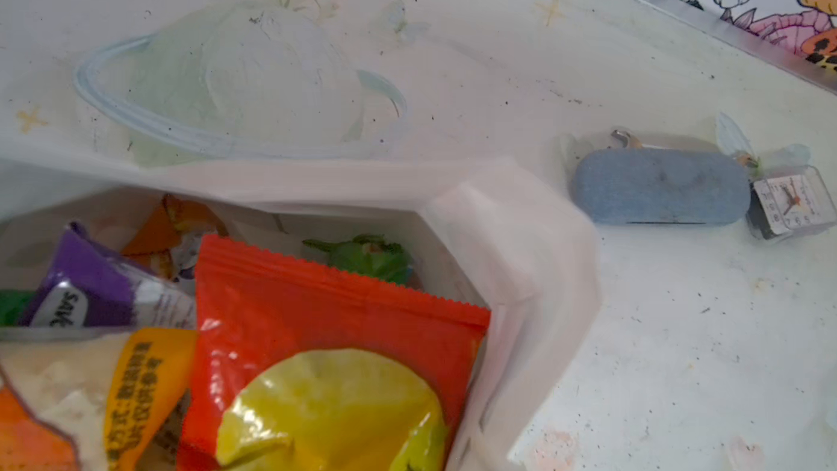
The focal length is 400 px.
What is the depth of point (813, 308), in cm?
38.6
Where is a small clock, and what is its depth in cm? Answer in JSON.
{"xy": [791, 206], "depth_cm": 36.8}
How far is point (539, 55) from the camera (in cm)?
39.1
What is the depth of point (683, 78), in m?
0.41
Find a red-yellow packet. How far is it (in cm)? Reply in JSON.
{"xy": [297, 447], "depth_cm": 10.5}
